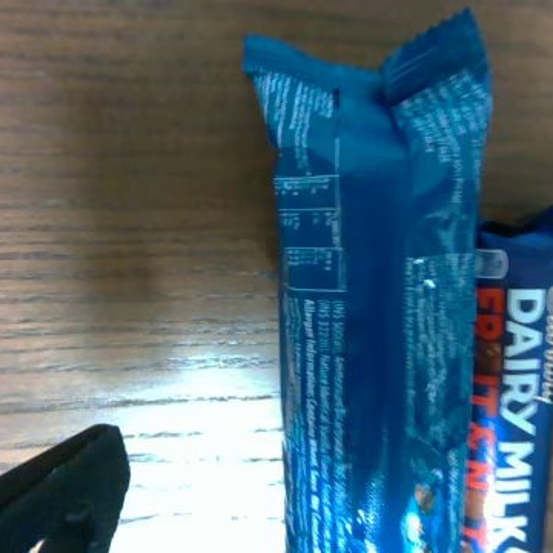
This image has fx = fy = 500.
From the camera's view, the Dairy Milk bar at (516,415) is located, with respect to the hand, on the right.
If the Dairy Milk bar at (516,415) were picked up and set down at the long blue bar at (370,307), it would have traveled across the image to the left.
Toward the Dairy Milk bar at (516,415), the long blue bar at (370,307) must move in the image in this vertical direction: down.
